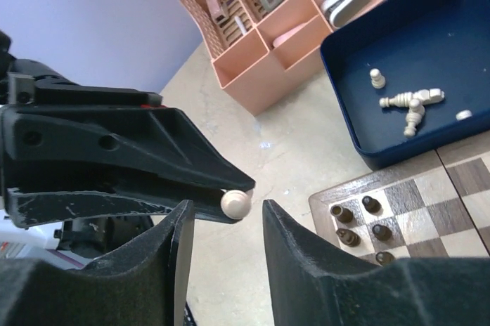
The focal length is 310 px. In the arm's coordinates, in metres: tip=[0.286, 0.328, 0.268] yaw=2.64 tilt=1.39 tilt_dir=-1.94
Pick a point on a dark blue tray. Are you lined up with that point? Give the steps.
Dark blue tray: pixel (420, 42)
Spot straight below the gripper: (365, 267)
Error right in the picture ≈ 0.117 m
Error up in the picture ≈ 0.259 m
Picture right, in the arm's axes = (cos(yaw), sin(yaw)) = (cos(2.64), sin(2.64)) = (-0.877, 0.481)
Picture up, in the arm's axes = (-sin(yaw), cos(yaw)) = (-0.481, -0.877)
Move = error right · picture right + error up · picture up = 0.117 · (-0.877, 0.481) + 0.259 · (-0.481, -0.877) = (-0.227, -0.171) m
New position = tip + move = (0.286, 0.328) + (-0.227, -0.171) = (0.059, 0.157) m
Distance to move = √((-0.227)² + (-0.171)²) = 0.284 m
Lined up (within 0.02 m)? 0.284 ≥ 0.02, so no
